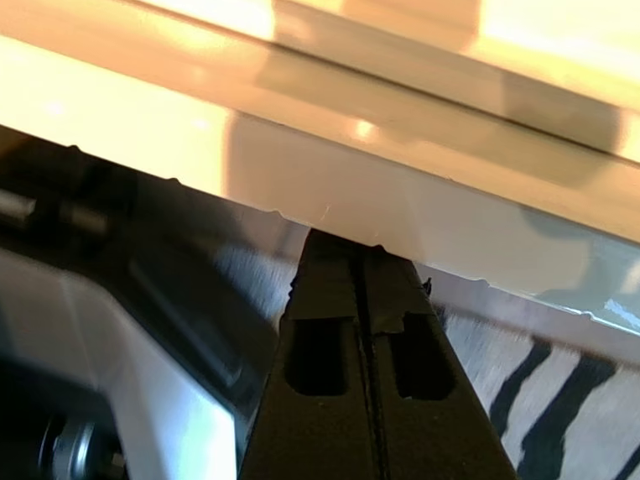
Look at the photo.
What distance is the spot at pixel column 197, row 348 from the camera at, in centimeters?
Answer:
39.5 cm
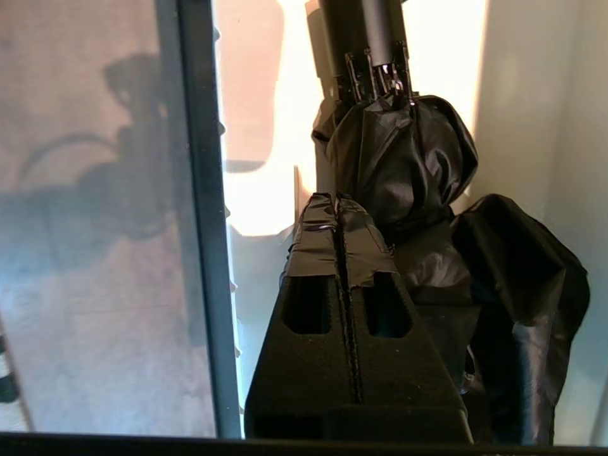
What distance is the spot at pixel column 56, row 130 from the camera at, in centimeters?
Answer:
45.7 cm
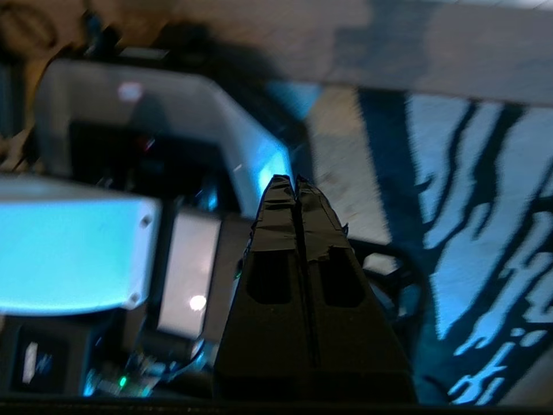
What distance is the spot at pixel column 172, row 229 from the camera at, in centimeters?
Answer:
37.4 cm
